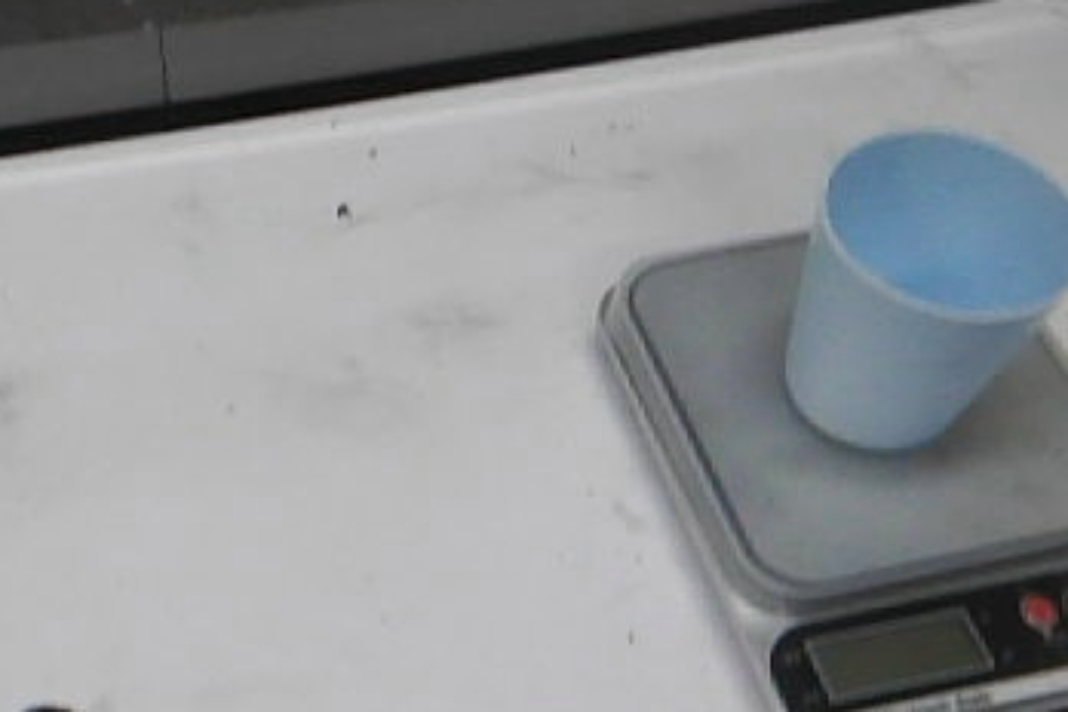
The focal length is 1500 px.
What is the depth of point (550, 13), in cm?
63.2
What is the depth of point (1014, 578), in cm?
48.3
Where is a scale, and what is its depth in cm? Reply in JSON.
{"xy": [965, 599], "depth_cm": 47.5}
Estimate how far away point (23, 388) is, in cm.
53.7
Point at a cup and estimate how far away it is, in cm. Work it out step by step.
Position in the image: (943, 253)
Opposite edges: (805, 418), (1008, 153)
Apparent size = sqrt((1008 - 805)^2 + (418 - 153)^2) = 334 px
True size ≈ 9.9 cm
Depth = focal length * true size / apparent size = 1500 * 9.9 / 334 = 44.5 cm
